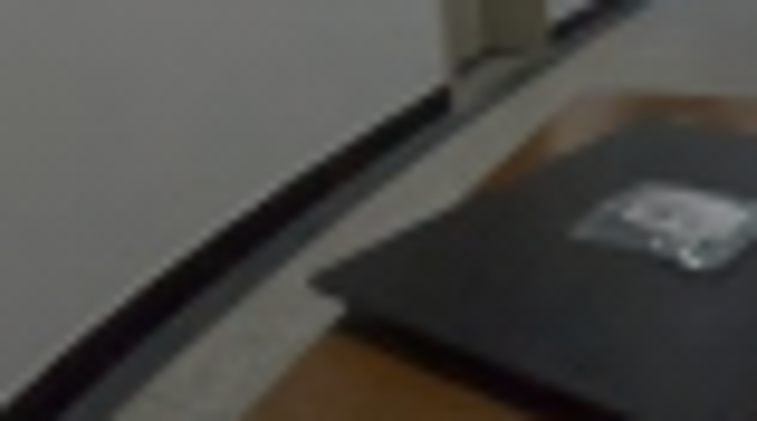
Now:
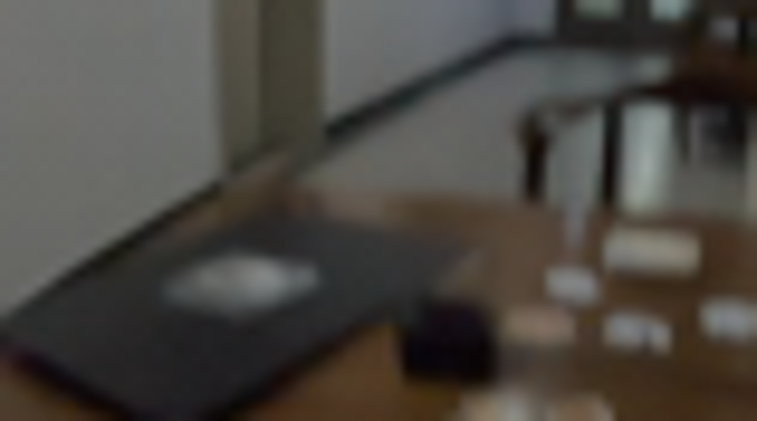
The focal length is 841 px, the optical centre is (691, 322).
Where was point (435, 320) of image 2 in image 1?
out of view
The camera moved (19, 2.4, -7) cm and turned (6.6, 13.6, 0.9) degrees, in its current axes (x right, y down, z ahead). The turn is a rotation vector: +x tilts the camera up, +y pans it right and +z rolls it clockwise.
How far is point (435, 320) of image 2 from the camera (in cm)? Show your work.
Same point in image 1: out of view, so can't triangulate
Estimated depth ≈ 43.8 cm
